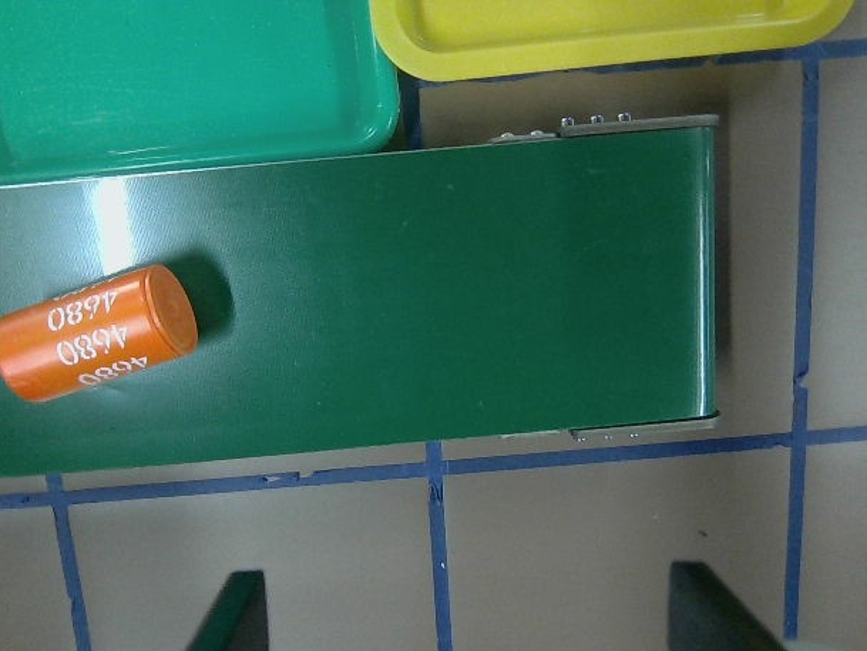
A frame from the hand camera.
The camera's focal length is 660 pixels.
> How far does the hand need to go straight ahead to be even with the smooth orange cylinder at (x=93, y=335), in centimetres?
Something like 15.6 centimetres.
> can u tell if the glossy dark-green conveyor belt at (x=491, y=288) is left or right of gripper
Right!
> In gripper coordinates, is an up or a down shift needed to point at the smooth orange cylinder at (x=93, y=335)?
To aim directly at the smooth orange cylinder at (x=93, y=335), the end effector must shift, in its own frame, up.
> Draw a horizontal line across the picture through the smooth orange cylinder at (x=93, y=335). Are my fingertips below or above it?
The fingertips appear below the smooth orange cylinder at (x=93, y=335) in the picture.
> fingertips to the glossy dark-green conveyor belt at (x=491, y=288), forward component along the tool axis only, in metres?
0.186 metres more.
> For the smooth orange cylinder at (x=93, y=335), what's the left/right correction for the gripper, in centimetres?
For the smooth orange cylinder at (x=93, y=335): 16.3 centimetres left.
